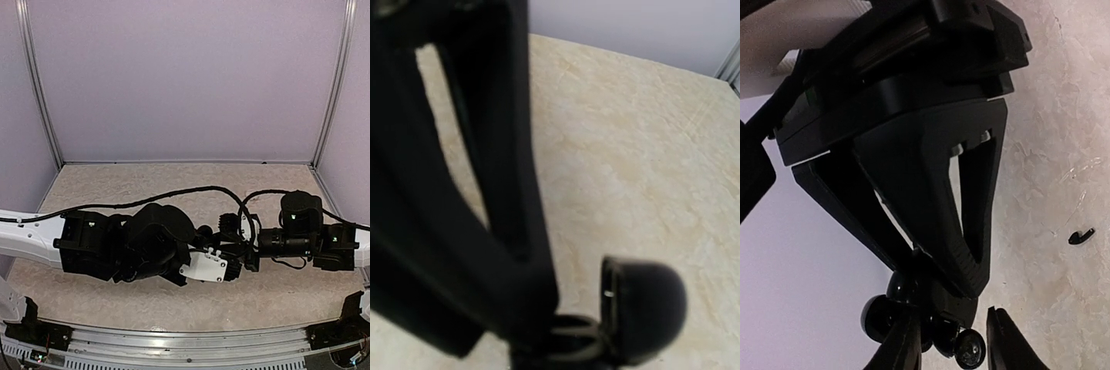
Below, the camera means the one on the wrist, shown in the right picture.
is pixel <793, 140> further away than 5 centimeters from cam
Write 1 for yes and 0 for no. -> 1
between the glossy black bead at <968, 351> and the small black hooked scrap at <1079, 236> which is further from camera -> The small black hooked scrap.
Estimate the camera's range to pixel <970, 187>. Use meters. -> ~0.108 meters.
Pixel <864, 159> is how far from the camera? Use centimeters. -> ~6.9 centimeters.
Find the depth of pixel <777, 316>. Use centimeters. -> ~55.3 centimeters.
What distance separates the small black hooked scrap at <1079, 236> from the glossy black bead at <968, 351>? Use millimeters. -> ~227 millimeters.
